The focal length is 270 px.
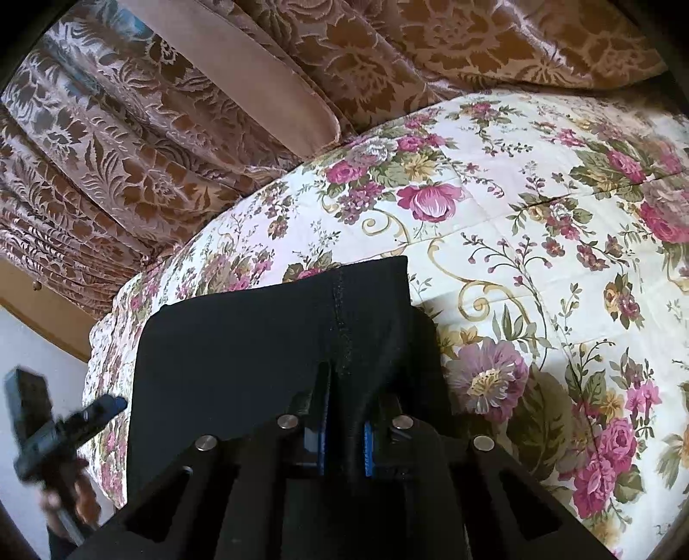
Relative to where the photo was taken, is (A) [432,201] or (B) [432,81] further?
(B) [432,81]

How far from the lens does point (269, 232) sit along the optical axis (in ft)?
1.085

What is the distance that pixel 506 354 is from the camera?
5.42 inches

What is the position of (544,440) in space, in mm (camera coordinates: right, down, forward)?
(111, 77, 98)

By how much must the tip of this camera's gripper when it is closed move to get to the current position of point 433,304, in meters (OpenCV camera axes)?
(0.062, -0.033, 0.049)

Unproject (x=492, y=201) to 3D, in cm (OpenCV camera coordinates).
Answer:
(13.1, -8.7, 19.5)

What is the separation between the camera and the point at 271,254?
0.300 meters

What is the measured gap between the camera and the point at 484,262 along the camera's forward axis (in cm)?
17.4

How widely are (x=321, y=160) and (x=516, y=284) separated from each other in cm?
32.3

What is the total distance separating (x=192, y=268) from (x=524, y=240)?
0.472 m

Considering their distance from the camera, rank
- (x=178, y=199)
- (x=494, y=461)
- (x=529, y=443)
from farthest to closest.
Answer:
(x=178, y=199)
(x=529, y=443)
(x=494, y=461)

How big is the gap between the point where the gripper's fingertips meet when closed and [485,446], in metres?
0.081

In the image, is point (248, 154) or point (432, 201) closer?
point (432, 201)

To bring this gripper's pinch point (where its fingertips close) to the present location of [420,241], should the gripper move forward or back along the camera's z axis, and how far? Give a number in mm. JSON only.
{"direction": "forward", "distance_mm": 82}

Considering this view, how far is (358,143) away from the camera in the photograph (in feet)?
1.123

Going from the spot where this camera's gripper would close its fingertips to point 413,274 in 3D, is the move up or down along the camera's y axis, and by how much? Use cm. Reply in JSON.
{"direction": "up", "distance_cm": 5.6}

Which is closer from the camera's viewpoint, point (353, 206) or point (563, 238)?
point (563, 238)

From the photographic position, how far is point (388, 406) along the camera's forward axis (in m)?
0.083

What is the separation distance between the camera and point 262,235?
0.335 m

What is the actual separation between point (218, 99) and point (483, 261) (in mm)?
480

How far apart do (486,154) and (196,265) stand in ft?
1.504

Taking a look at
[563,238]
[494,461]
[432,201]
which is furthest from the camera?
[432,201]

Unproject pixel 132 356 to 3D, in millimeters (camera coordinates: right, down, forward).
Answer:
(-423, 114, 401)

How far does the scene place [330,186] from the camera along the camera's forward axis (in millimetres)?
314

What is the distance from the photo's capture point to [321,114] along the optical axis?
321 millimetres

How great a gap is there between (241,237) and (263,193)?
94 millimetres

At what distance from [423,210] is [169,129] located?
0.420 metres
